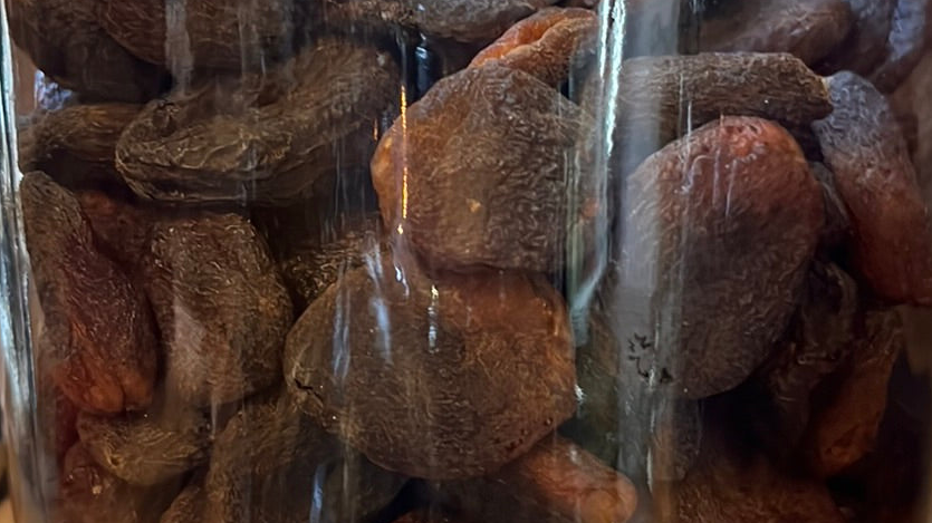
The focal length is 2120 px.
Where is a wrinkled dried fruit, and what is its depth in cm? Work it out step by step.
Location: (434, 366)
Endpoints: (285, 359), (574, 378)
Size in the image = √((574 - 285)² + (378 - 359)²) = 290 px
Actual size ≈ 3.8 cm
Depth = focal length · actual size / size in the image = 2120 · 3.8 / 290 = 27.8 cm
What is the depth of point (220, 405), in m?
0.287
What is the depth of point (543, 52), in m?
0.280
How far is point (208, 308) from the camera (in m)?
0.287
